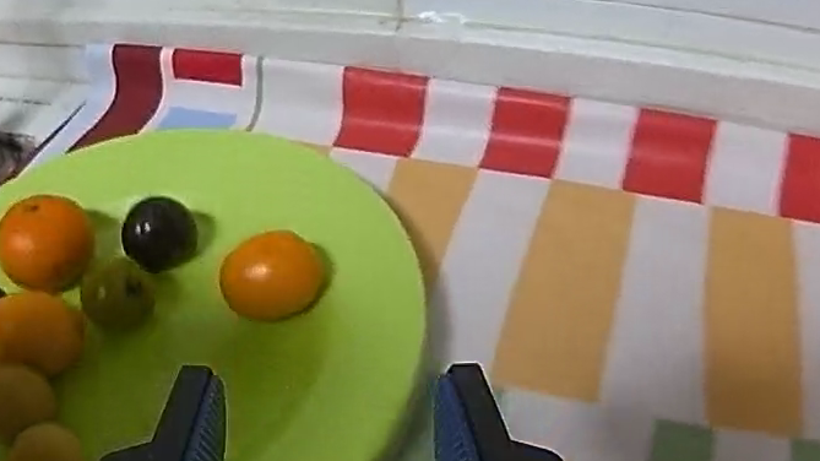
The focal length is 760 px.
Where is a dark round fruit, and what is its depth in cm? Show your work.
Pixel: (157, 233)
Edges: (123, 250), (193, 215)
Size in pixels = √((193 - 123)² + (250 - 215)²) = 78 px
Real size ≈ 3.1 cm
Distance from the camera = focal length × real size / size in pixels = 760 × 3.1 / 78 = 30.2 cm
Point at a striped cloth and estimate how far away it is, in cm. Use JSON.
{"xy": [722, 334], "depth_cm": 24.1}
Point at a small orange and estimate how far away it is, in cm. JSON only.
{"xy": [42, 245], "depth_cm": 28.1}
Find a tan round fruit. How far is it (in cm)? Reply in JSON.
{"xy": [14, 400], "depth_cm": 22.7}
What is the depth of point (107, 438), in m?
0.24
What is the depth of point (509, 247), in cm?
29.1
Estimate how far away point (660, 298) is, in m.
0.26
